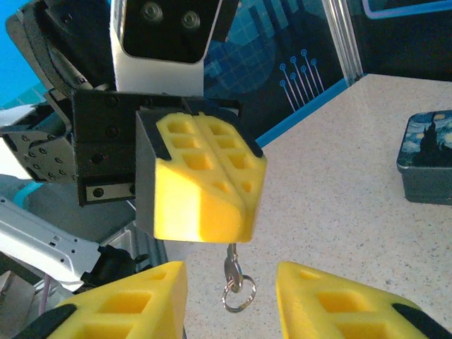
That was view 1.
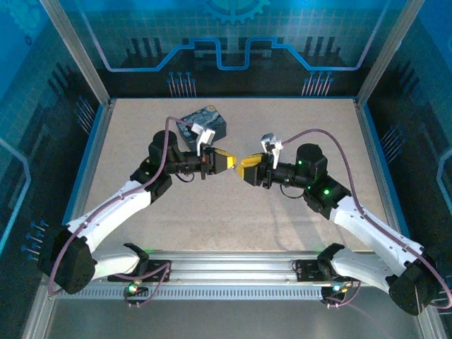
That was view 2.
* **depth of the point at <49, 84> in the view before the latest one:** 7.9 in.
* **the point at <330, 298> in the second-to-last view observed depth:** 2.8 in.
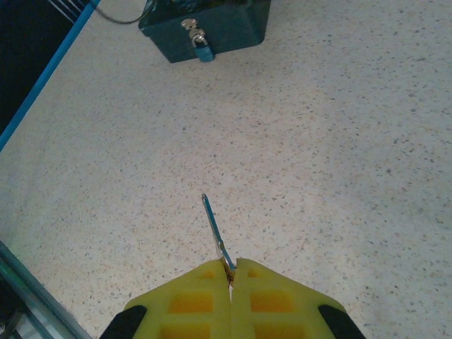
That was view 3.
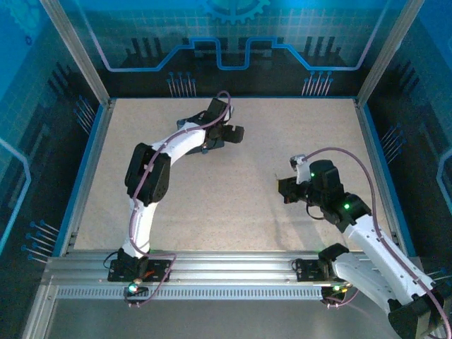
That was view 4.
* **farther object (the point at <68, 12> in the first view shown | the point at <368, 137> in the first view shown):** The point at <368, 137> in the first view shown.
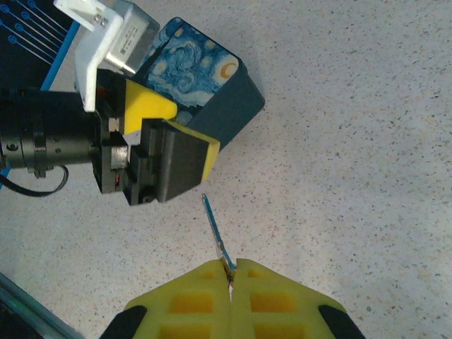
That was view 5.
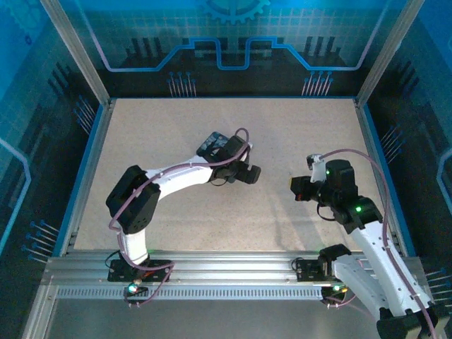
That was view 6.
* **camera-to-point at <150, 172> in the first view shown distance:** 4.1 in.
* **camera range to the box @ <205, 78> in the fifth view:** 12.2 in.
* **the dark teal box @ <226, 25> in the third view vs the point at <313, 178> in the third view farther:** The dark teal box @ <226, 25> in the third view.
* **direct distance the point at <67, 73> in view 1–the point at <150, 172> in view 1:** 5.2 in.
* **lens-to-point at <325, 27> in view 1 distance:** 30.1 in.
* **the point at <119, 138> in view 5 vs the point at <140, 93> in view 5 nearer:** The point at <119, 138> in view 5.
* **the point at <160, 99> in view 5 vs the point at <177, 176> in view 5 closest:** The point at <177, 176> in view 5.
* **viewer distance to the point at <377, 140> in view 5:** 10.7 in.
